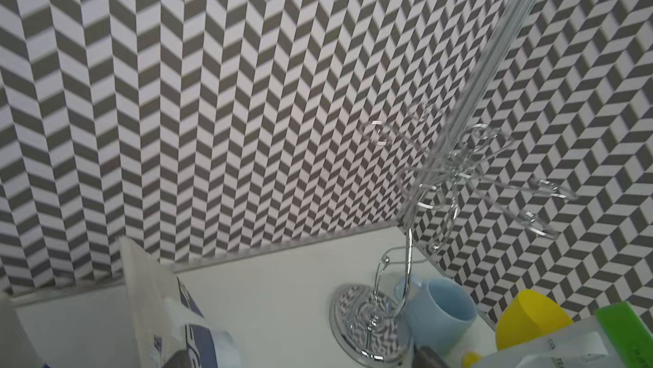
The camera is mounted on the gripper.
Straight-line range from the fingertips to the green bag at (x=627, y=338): 42.4 cm.
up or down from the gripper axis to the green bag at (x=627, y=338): Down.
